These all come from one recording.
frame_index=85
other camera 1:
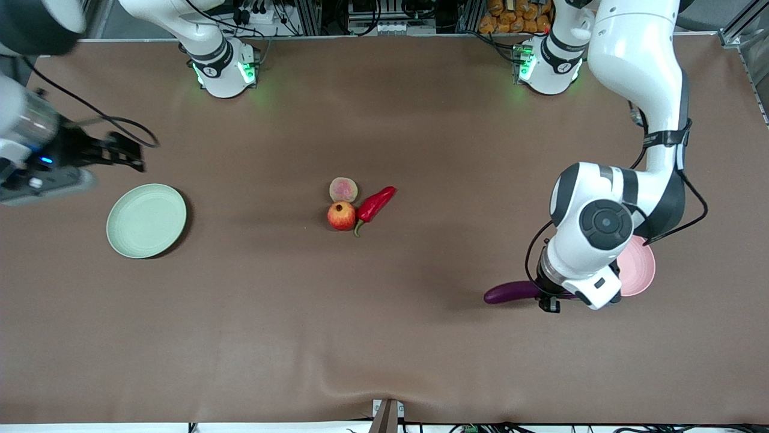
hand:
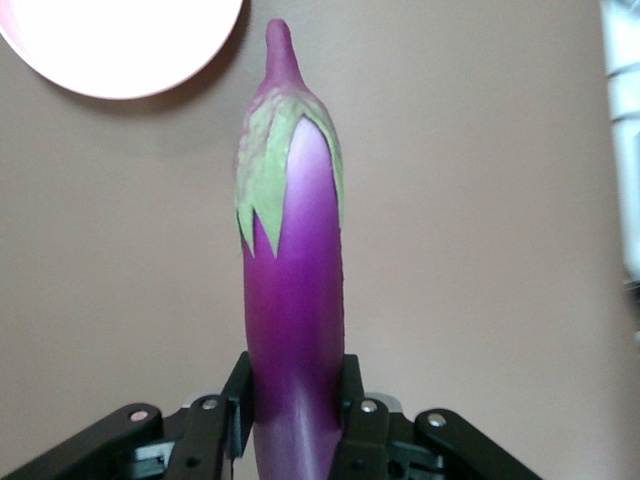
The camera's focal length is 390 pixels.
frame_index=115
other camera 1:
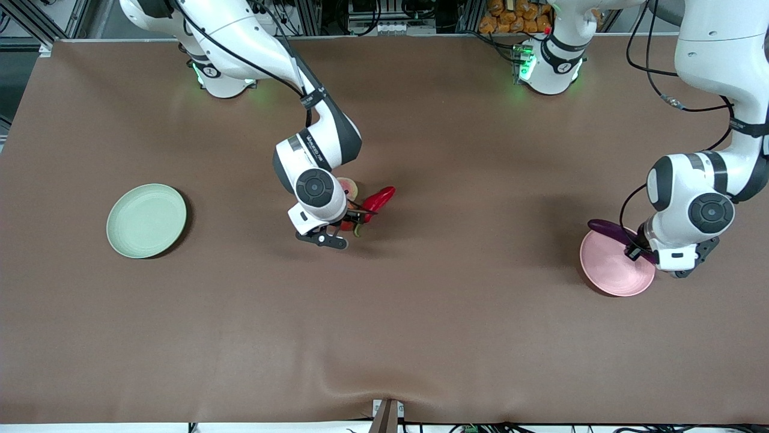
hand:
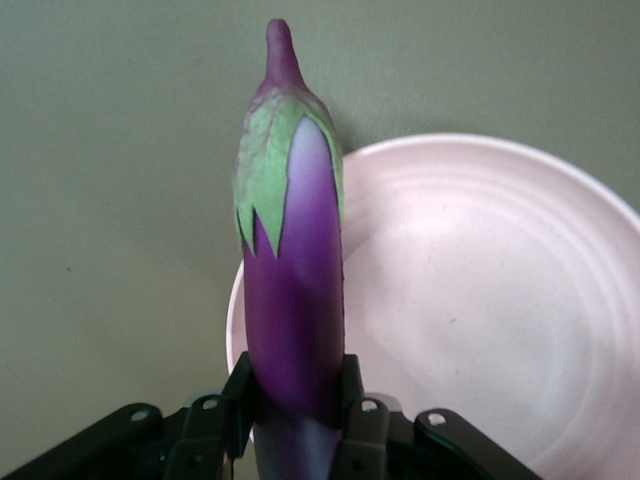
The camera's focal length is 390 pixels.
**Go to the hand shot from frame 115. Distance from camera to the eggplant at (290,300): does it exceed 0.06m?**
yes

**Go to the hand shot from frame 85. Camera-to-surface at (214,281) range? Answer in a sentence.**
The camera is 0.326m from the surface at (214,281).

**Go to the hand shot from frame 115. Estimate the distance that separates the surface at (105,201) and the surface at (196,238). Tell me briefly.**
approx 0.067m

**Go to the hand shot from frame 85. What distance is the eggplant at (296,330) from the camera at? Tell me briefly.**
Somewhere near 0.131m.

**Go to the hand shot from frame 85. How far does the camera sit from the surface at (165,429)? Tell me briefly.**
Estimated at 0.112m.

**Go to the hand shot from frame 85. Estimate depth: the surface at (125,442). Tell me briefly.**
Maybe 0.099m.

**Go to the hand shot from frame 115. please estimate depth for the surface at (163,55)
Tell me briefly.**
Around 0.221m.

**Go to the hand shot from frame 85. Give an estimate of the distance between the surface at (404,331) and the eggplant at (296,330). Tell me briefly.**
Around 0.222m.

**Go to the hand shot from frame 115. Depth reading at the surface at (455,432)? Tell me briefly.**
About 0.104m.

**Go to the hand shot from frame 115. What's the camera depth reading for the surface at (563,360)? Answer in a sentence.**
It's about 0.175m away.

